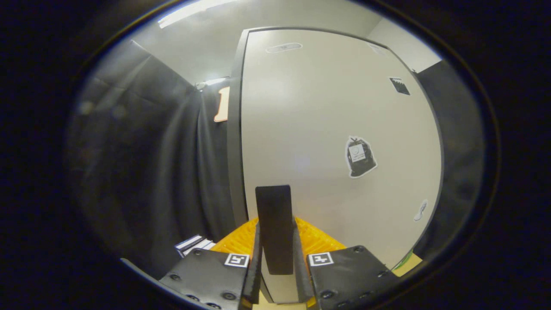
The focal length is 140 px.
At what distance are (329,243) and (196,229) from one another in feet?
2.928

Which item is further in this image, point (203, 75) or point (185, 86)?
point (203, 75)

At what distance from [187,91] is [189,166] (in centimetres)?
61.7

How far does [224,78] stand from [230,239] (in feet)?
4.049

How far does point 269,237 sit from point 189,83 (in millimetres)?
1171

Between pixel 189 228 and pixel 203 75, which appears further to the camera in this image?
pixel 203 75

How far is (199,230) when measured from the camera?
0.670m

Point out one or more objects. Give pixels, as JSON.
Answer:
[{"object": "pale smooth cabinet door", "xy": [327, 120]}]

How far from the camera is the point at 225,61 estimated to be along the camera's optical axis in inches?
38.70

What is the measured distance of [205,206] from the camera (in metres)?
0.756

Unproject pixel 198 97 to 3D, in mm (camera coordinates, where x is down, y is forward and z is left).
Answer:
(-557, 862, 624)

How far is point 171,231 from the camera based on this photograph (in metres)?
0.506

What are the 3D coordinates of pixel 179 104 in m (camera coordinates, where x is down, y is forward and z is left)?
(-0.419, 0.679, 0.648)

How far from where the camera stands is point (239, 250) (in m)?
0.078

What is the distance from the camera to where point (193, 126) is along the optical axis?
0.812 metres

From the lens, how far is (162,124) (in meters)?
0.562

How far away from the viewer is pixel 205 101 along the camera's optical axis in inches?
34.10
